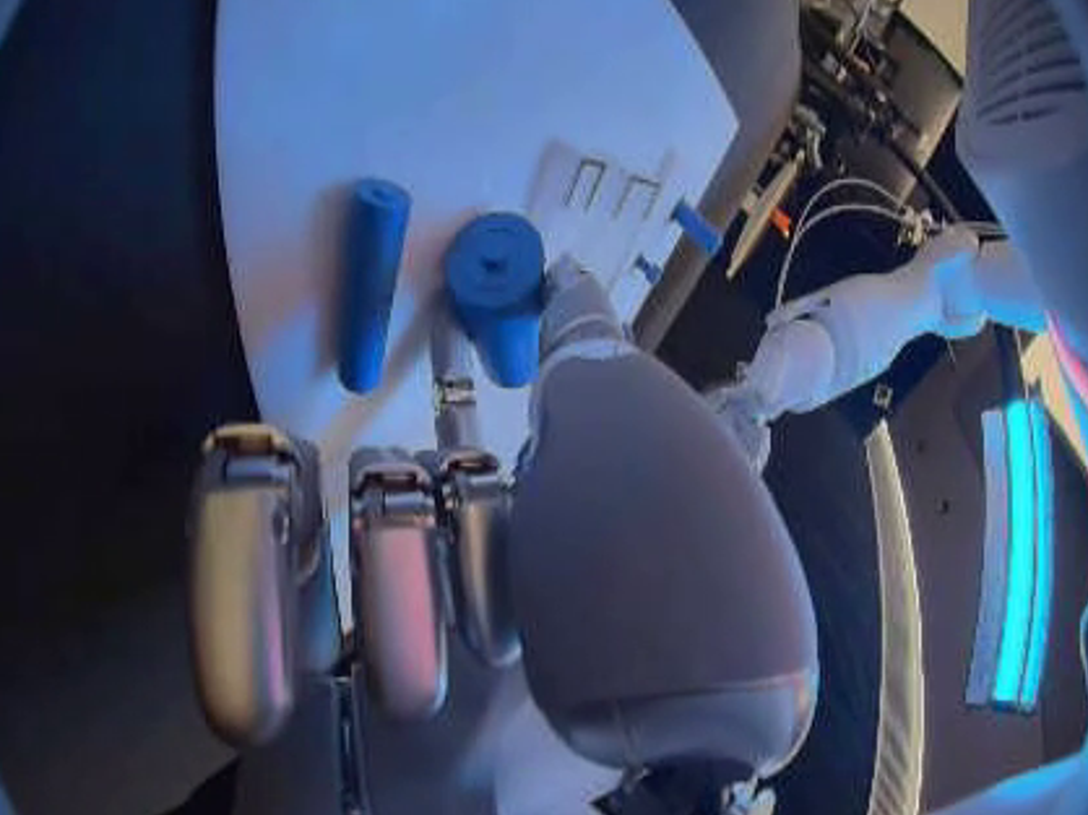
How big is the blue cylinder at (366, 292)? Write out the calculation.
Actual span: about 5.1 cm
Endpoints: (352, 390), (382, 181)
Span in pixels = sqrt((382 - 352)^2 + (390 - 181)^2) = 211 px
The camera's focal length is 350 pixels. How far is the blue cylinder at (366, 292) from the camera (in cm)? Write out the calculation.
Depth = focal length * actual span / span in pixels = 350 * 5.1 / 211 = 8.5 cm
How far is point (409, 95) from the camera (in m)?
0.070
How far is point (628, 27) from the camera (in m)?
0.101
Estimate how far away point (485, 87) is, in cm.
8.3
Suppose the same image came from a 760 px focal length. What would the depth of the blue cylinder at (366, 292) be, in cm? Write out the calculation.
Depth = focal length * actual span / span in pixels = 760 * 5.1 / 211 = 18.4 cm
